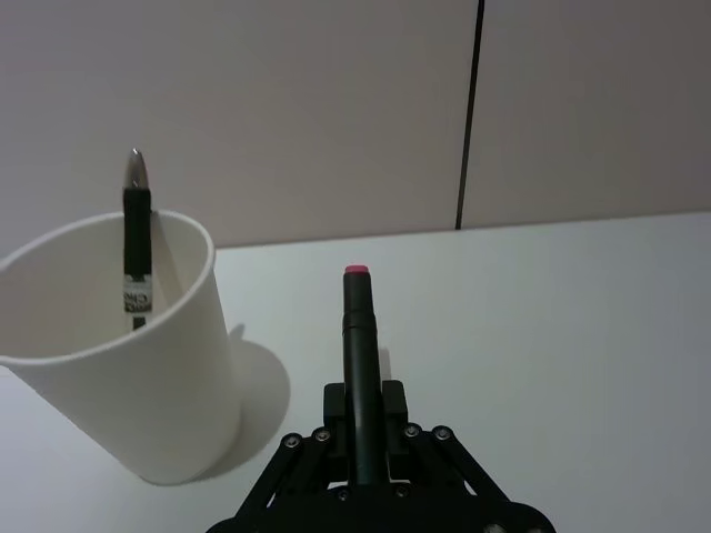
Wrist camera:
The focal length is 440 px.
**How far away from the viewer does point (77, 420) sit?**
Approx. 6.7 inches.

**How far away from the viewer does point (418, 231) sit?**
Approx. 14.8 inches.

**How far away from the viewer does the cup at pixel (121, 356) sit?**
Approx. 5.7 inches.

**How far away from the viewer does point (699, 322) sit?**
Approx. 11.3 inches.

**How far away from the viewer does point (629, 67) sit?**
Approx. 11.6 inches.

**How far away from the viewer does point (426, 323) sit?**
Approx. 11.8 inches.

